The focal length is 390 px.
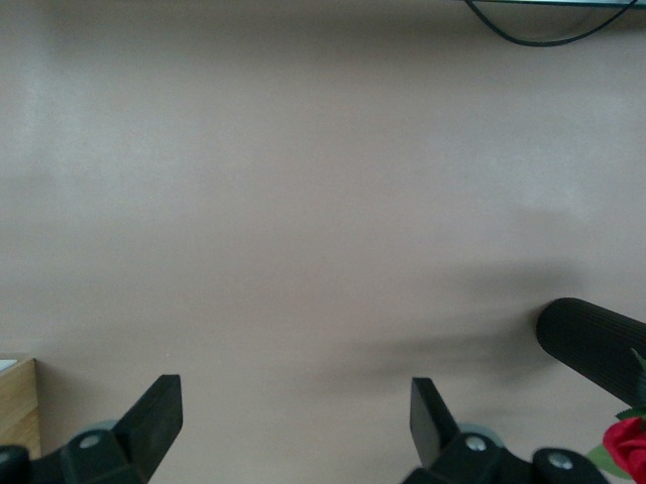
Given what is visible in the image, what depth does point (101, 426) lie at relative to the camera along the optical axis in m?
0.58

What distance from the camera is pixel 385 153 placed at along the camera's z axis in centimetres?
55.4

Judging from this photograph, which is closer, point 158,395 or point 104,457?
point 104,457

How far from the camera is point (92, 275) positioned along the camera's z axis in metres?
0.55

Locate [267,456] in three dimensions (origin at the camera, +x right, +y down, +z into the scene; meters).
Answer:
(-0.088, 0.326, 0.593)

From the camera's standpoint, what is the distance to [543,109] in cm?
55.7

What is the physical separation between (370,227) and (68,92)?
17.96 inches

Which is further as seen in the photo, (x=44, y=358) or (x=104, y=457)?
(x=44, y=358)

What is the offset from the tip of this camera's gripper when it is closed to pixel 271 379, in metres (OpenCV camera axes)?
(-0.070, 0.143, 0.417)

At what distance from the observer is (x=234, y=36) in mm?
529

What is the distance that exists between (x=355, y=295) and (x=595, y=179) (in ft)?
1.29

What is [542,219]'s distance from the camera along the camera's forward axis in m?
0.57

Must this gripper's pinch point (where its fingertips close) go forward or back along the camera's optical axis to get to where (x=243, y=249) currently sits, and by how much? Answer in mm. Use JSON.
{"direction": "forward", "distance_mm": 396}

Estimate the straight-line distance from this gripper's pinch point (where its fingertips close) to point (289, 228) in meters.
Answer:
0.41

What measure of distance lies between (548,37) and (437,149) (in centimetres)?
22.1

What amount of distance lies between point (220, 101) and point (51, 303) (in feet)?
1.23

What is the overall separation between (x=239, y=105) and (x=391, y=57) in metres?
0.22

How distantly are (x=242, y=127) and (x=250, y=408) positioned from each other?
41.2cm

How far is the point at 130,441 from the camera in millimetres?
113

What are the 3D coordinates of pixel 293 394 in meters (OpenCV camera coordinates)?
(-0.049, 0.227, 0.585)

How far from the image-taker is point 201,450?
1.929ft

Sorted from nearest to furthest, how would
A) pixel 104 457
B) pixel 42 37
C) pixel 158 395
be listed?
pixel 104 457 → pixel 158 395 → pixel 42 37

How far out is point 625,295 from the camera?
0.59 metres

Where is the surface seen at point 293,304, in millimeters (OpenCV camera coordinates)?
(-47, 88, 571)

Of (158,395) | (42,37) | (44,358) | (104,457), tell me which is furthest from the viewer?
(44,358)

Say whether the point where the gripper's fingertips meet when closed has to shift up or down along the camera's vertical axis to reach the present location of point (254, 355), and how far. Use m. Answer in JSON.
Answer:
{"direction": "down", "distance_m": 0.106}

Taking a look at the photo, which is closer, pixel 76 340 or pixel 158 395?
pixel 158 395
